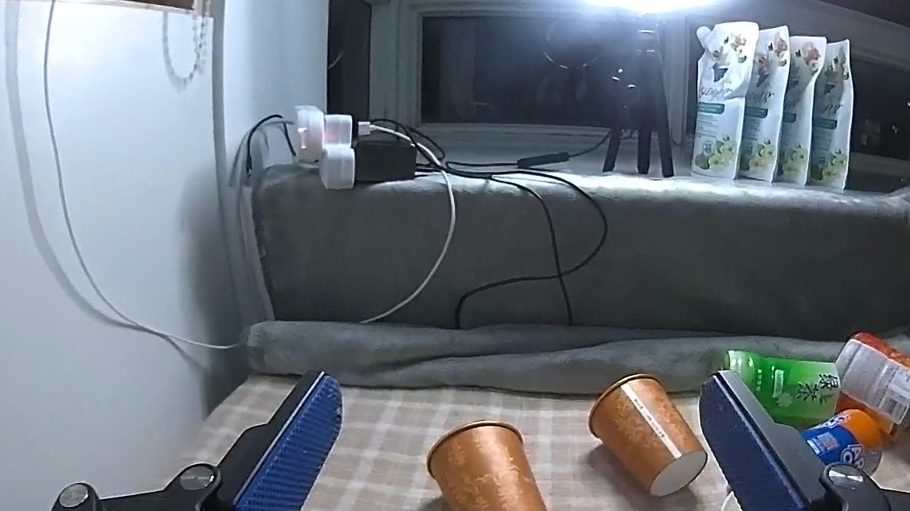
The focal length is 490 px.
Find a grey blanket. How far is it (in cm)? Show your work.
Location: (528, 359)
Edge pixels: (543, 392), (545, 325)
Size in the image = sqrt((545 - 543)**2 + (392 - 325)**2) = 67 px
Physical size ~ 6.9 cm
Distance from the camera = focal length * physical size / size in the image = 490 * 6.9 / 67 = 50.5 cm
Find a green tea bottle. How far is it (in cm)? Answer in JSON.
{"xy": [798, 392], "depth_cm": 37.9}
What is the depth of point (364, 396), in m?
0.448
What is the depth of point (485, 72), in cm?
121.0
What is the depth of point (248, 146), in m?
0.511
